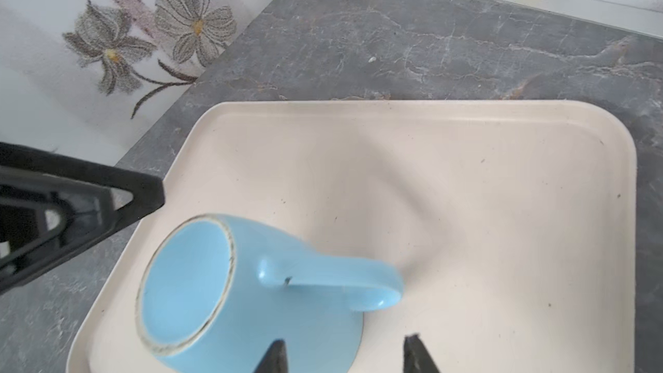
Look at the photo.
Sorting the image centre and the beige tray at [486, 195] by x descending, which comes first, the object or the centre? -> the object
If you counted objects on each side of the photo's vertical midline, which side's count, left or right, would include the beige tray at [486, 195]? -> right
